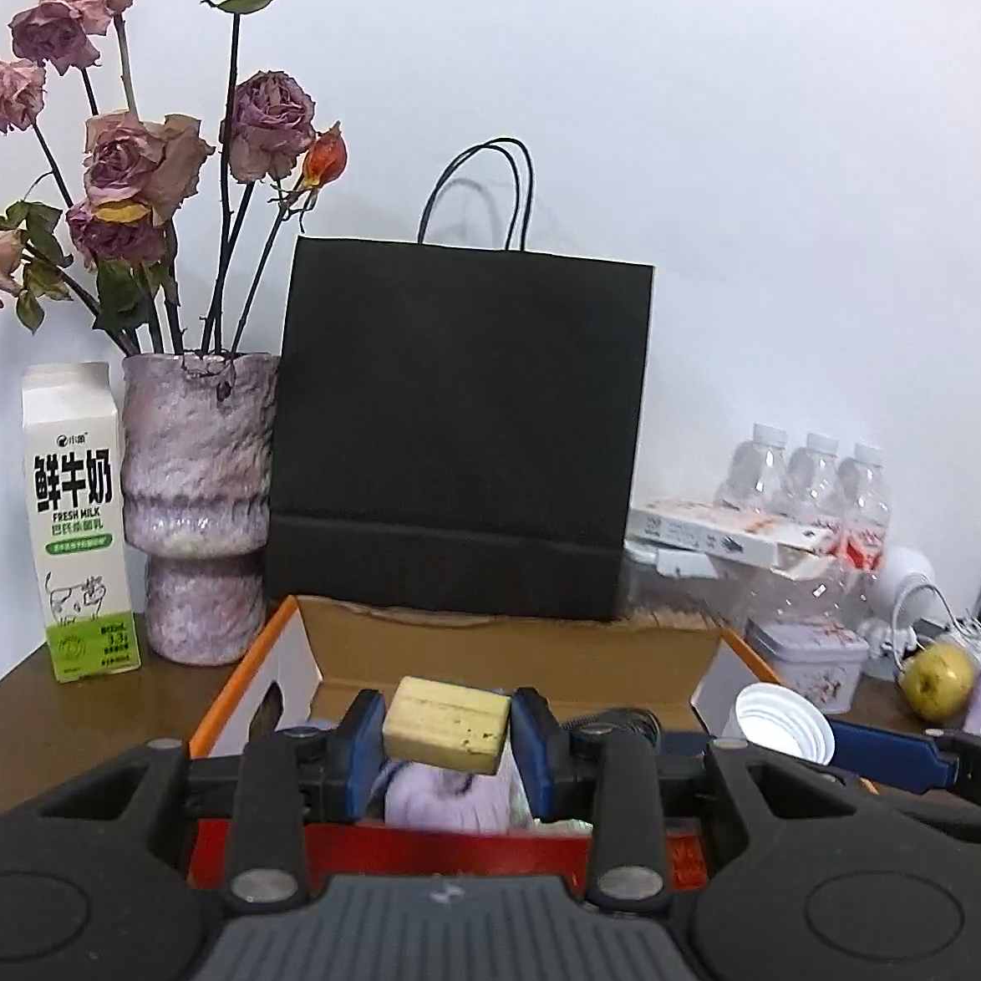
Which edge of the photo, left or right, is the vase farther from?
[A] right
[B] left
[A] right

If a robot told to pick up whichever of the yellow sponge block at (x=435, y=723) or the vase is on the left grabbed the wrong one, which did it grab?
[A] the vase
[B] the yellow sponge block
[B] the yellow sponge block

